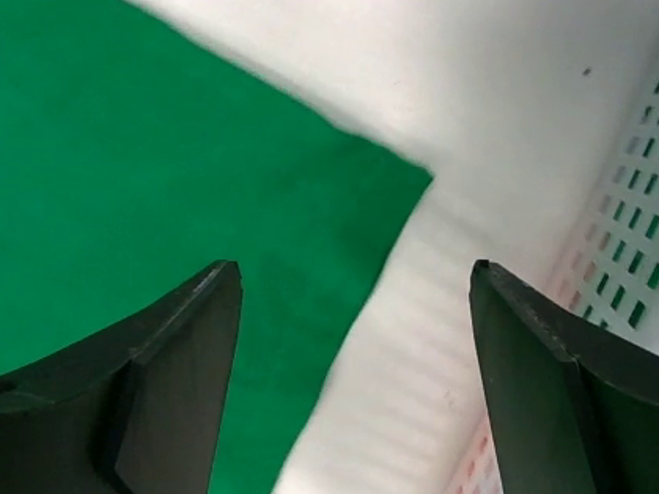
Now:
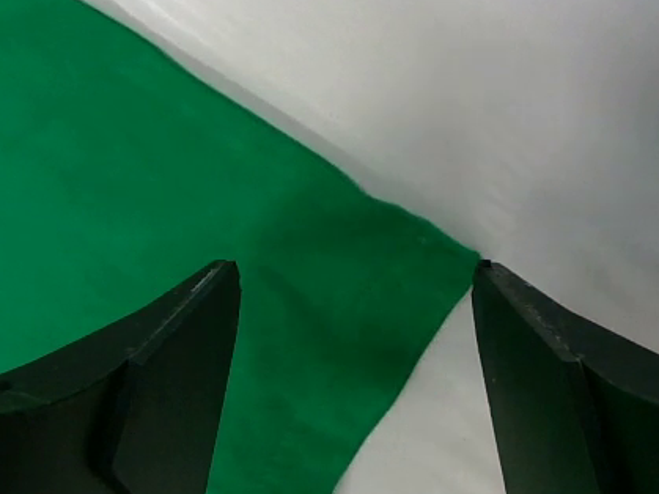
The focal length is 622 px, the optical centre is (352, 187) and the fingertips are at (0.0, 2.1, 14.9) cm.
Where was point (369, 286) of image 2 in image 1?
[345, 200]
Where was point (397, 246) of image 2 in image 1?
[363, 166]
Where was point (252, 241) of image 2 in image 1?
[252, 170]
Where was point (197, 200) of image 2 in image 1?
[207, 141]
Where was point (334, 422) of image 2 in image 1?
[325, 315]
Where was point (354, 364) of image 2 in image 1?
[338, 265]
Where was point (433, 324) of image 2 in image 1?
[396, 228]
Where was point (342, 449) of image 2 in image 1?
[332, 338]
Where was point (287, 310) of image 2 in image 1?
[282, 225]
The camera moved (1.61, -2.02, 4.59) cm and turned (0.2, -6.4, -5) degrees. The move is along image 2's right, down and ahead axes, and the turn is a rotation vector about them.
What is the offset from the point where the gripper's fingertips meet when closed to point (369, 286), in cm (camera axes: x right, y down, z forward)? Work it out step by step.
In image 1: (345, 200)
Lens distortion: small
With the camera's turn undone = (345, 200) rotated by (-0.2, 6.4, 5) degrees = (413, 205)
Disparity in y = 205 - 286 = -81 px
Pixels from centre = 205 - 187 = 18 px
Depth = (focal length * move down - pixels from centre * move ahead) / disparity = (622 * (-2.02) - 18 * 4.59) / (-81) = (-1256.44 - 82.62) / (-81) = -1339.06 / (-81) = 16.5 cm
Right of the camera = (x - centre x) * depth / focal length = (369 - 352) * 16.5 / 622 = 0.5 cm
Down from the camera = (y - centre y) * depth / focal length = (286 - 187) * 16.5 / 622 = 2.6 cm
From the fingertips = (right, down, depth) - fingertips = (0.5, 2.6, 16.5) - (0.0, 2.1, 14.9) = (0.5, 0.5, 1.6) cm
Between the fingers? maybe
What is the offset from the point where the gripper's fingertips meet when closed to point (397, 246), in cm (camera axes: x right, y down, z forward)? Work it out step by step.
In image 1: (363, 166)
Lens distortion: small
With the camera's turn undone = (363, 166) rotated by (-0.2, 6.4, 5) degrees = (435, 172)
Disparity in y = 172 - 246 = -74 px
Pixels from centre = 172 - 187 = -15 px
Depth = (focal length * move down - pixels from centre * move ahead) / disparity = (622 * (-2.02) - (-15) * 4.59) / (-74) = (-1256.44 - (-68.85)) / (-74) = -1187.59 / (-74) = 16.0 cm
Right of the camera = (x - centre x) * depth / focal length = (397 - 352) * 16.0 / 622 = 1.2 cm
Down from the camera = (y - centre y) * depth / focal length = (246 - 187) * 16.0 / 622 = 1.5 cm
From the fingertips = (right, down, depth) - fingertips = (1.2, 1.5, 16.0) - (0.0, 2.1, 14.9) = (1.2, -0.6, 1.1) cm
Between the fingers? maybe
